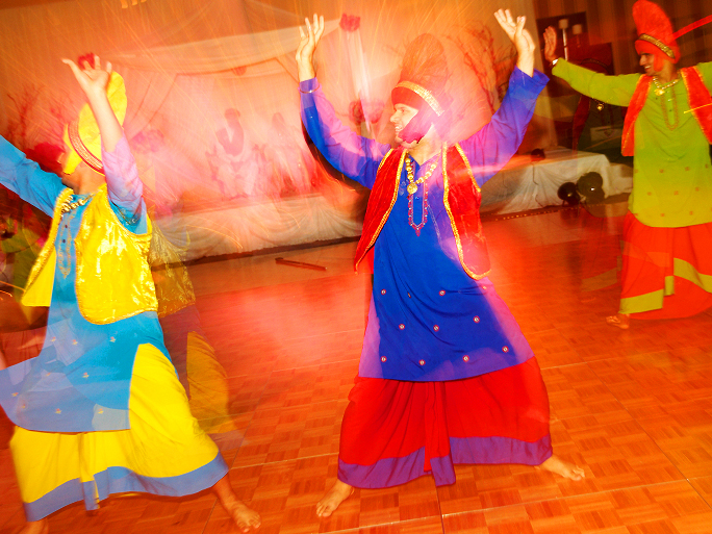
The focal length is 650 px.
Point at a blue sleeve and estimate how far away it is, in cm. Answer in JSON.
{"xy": [504, 126], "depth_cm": 239.9}
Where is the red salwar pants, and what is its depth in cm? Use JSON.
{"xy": [443, 427], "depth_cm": 257.4}
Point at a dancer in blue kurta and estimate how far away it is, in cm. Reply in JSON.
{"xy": [434, 285], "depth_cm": 249.2}
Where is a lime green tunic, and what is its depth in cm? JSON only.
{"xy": [671, 136], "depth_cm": 378.1}
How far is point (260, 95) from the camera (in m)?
3.062
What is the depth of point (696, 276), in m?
4.019
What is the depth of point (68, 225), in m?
2.340
